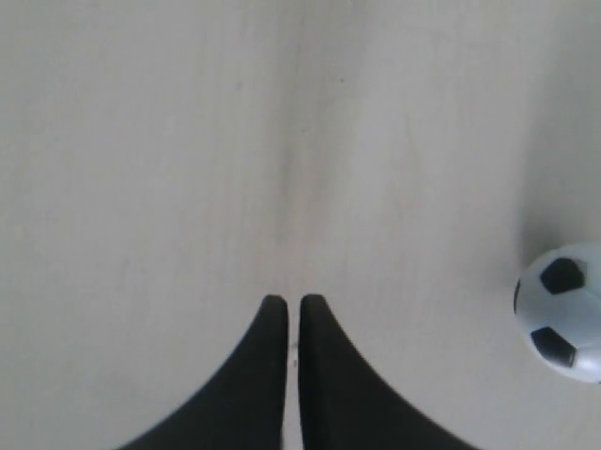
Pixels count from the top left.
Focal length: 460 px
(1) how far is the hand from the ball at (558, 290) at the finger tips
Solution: 65 millimetres
